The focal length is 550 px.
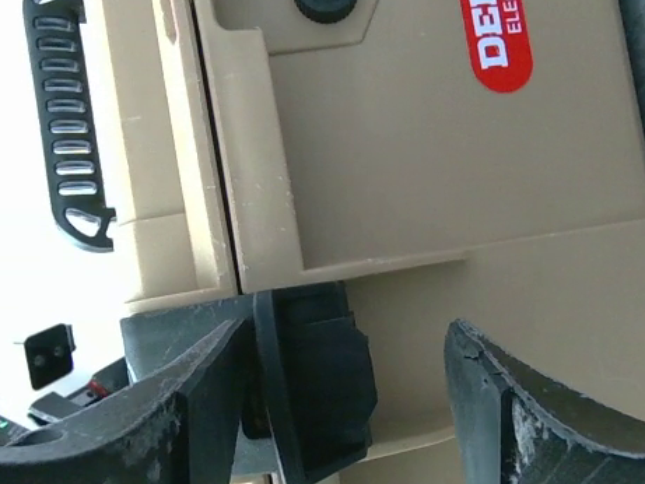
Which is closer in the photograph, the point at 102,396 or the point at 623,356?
the point at 623,356

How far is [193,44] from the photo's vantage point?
0.172m

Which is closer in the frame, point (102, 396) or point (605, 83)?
point (605, 83)

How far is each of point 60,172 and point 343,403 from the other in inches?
7.92

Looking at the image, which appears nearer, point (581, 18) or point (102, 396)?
point (581, 18)

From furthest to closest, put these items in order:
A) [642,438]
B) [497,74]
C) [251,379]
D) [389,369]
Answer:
[497,74], [389,369], [251,379], [642,438]

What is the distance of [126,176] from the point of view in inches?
7.64

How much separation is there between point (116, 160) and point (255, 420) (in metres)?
0.107

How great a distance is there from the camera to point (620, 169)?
21.0cm

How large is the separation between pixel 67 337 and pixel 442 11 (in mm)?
374

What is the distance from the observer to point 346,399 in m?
0.147

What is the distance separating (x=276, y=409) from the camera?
139mm

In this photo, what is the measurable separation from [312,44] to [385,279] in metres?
0.087

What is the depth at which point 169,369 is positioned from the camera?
4.24 inches

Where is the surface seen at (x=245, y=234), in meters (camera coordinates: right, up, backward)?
(-0.023, 0.002, -0.166)

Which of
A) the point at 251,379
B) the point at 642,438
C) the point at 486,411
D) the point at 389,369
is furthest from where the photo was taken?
the point at 389,369

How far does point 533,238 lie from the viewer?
201 millimetres

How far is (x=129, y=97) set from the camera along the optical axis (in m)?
0.195

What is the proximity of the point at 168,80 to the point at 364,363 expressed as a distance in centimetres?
11.4

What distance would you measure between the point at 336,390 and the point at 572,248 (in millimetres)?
113

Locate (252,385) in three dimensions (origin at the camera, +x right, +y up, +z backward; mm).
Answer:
(-19, -39, -147)

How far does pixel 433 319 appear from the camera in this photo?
0.624 feet

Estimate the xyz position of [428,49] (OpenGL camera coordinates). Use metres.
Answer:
(0.040, 0.071, -0.205)
